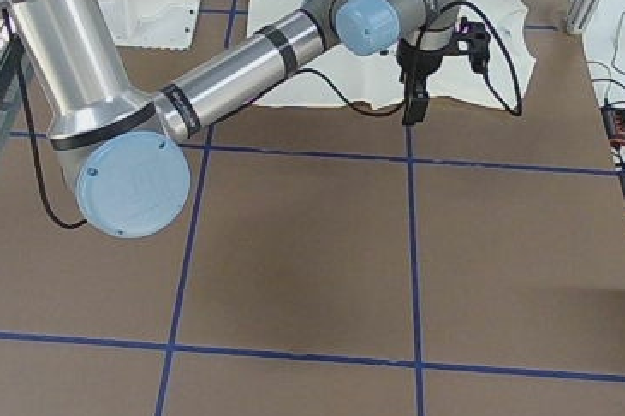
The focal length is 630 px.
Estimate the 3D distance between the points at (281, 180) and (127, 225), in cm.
57.3
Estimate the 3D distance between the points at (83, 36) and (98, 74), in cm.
3.9
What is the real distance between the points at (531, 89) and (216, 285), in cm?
78.5
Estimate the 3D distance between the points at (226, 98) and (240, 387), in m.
0.455
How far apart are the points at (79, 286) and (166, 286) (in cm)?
14.9
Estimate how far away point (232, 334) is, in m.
1.031
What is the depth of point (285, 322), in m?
1.042
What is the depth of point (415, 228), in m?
1.148
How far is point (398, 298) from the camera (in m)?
1.067
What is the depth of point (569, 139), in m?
1.265
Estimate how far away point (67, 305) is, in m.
1.060
